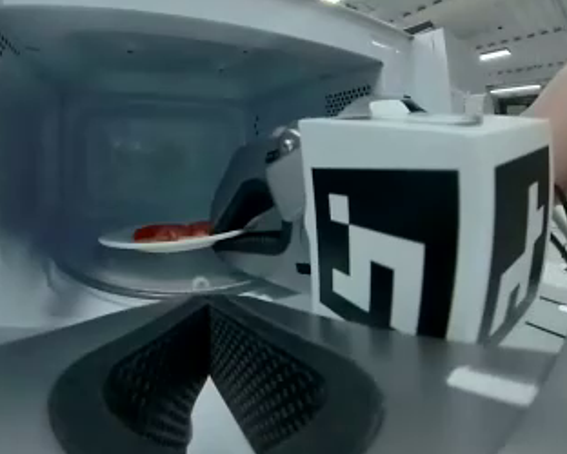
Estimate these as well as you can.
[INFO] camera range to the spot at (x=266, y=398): 84 millimeters
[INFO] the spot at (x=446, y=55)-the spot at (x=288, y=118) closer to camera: the spot at (x=446, y=55)
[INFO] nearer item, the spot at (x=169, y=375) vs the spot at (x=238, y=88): the spot at (x=169, y=375)
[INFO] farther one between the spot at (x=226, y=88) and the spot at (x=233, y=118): the spot at (x=233, y=118)
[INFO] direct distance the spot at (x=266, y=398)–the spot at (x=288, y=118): 306 millimeters
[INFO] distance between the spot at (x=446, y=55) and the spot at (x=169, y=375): 281 millimeters
